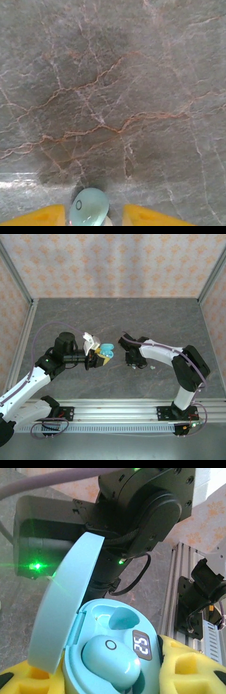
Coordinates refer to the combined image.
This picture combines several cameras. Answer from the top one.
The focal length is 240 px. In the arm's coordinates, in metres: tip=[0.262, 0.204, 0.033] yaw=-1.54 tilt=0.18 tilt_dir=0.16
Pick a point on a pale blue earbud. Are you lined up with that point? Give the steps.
Pale blue earbud: at (90, 211)
Going straight down, the gripper lands at: (94, 204)
Error right in the picture ~ -0.001 m
Error up in the picture ~ -0.004 m
Picture right, in the arm's axes = (cos(yaw), sin(yaw)) = (cos(-1.54), sin(-1.54)) = (0.031, -1.000)
Picture up, in the arm's axes = (-sin(yaw), cos(yaw)) = (1.000, 0.031)
Move = error right * picture right + error up * picture up = -0.001 * (0.031, -1.000) + (-0.004) * (1.000, 0.031) = (-0.004, 0.001) m
Goal = tip + move = (0.262, 0.204) + (-0.004, 0.001) = (0.258, 0.205) m
Distance to move = sqrt((-0.004)**2 + 0.001**2) = 0.004 m
Lined up (within 0.02 m)? 0.004 < 0.02, so yes
